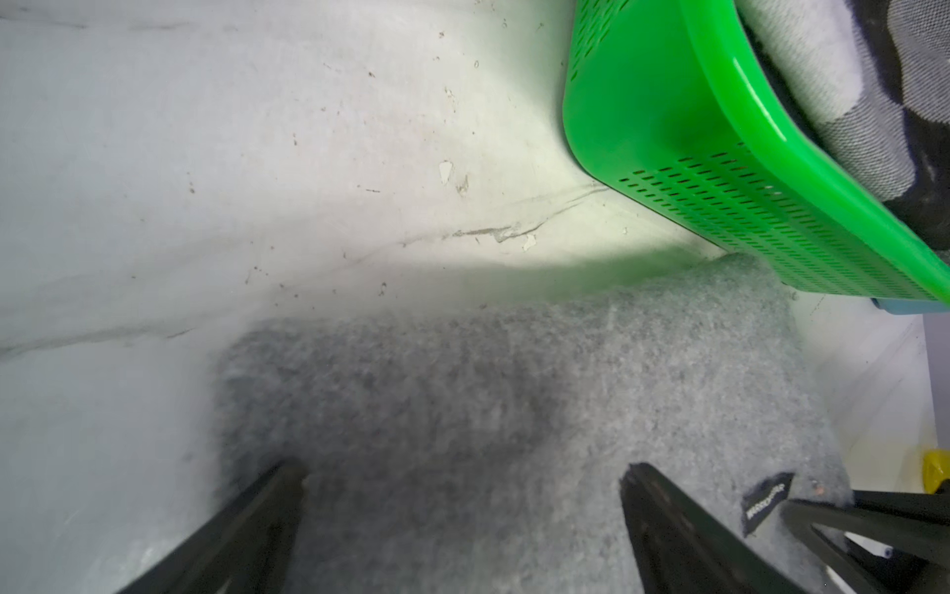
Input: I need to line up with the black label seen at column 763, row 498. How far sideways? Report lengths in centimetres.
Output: right: 16.6
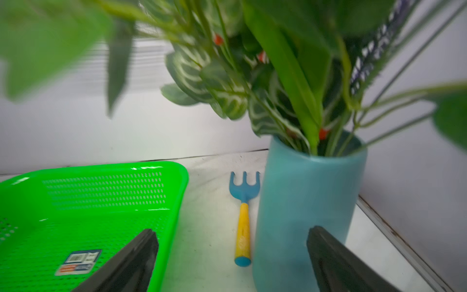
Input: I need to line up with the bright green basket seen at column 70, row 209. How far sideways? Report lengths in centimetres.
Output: left: 34.5
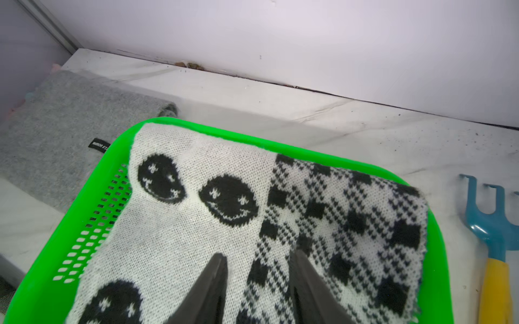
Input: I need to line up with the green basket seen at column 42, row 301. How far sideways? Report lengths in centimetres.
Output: left: 21.6
